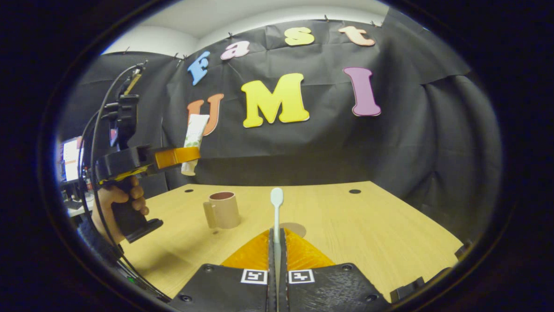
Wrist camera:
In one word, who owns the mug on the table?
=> Unknown
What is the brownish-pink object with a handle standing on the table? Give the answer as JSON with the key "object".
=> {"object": "mug"}
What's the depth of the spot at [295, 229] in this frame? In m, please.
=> 0.347
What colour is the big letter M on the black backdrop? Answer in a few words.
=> Bright yellow
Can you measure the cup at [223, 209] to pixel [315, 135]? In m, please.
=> 0.536
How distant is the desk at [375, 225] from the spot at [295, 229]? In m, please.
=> 0.219
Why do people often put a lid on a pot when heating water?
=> A lid traps heat and steam, so the water boils sooner and uses less energy.
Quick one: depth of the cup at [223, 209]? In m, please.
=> 0.353
